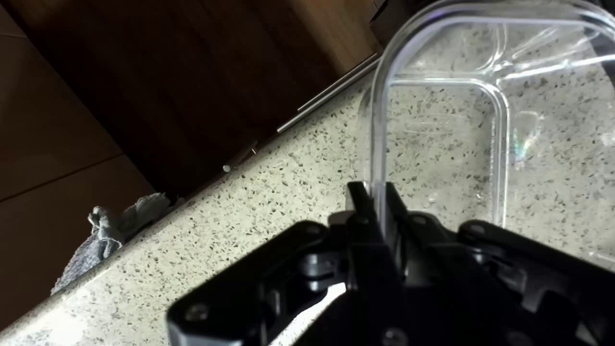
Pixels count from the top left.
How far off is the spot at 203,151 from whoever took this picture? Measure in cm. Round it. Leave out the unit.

115

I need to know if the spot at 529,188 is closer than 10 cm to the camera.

no

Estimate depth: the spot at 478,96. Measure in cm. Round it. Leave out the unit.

25

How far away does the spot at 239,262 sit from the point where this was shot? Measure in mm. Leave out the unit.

104

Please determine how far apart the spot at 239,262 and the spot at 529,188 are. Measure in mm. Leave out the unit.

255

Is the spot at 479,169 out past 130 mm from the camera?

yes

